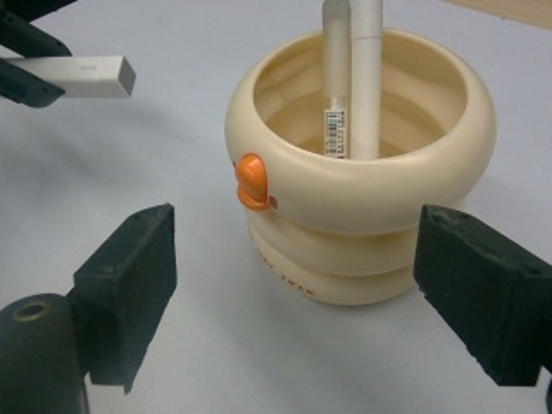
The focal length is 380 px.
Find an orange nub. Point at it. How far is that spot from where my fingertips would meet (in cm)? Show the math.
Where the fingertips would meet: pixel (290, 235), depth ≈ 11.2 cm
Orange nub: pixel (254, 181), depth ≈ 12.9 cm
Ahead = object depth − fingertip depth = 12.9 − 11.2 = 1.7 cm
Right of the fingertips ≈ -1.1 cm
Down from the fingertips ≈ -1.7 cm
Distance = √(ahead² + right² + down²) = √(1.7² + (-1.1)² + (-1.7)²) = 2.6 cm
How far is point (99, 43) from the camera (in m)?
0.373
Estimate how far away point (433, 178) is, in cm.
11.7
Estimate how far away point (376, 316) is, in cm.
18.5
